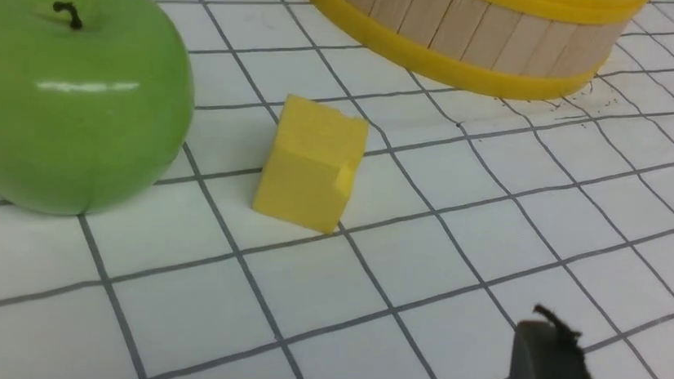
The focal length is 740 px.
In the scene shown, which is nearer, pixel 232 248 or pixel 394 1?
pixel 232 248

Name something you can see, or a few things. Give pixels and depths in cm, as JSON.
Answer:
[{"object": "basket", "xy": [464, 26], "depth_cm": 36.7}]

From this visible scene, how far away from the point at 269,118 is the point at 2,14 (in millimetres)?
130

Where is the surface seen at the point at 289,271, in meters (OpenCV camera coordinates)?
(-0.017, 0.030, 0.269)

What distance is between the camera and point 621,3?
386 millimetres

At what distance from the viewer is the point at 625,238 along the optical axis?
1.142 feet

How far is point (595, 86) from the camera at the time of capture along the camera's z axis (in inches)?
17.42

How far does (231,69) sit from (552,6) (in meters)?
0.161

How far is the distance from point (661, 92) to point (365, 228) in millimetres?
268

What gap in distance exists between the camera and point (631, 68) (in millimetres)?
476

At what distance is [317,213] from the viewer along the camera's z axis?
0.925ft

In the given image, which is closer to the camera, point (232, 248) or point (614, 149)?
point (232, 248)

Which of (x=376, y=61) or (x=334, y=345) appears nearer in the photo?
(x=334, y=345)

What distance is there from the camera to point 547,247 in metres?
0.325

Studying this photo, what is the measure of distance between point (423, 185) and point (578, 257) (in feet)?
0.249

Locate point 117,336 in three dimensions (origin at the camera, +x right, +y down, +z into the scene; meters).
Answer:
(-0.068, 0.046, 0.229)

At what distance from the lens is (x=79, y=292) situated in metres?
0.235

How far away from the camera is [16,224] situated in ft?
0.804
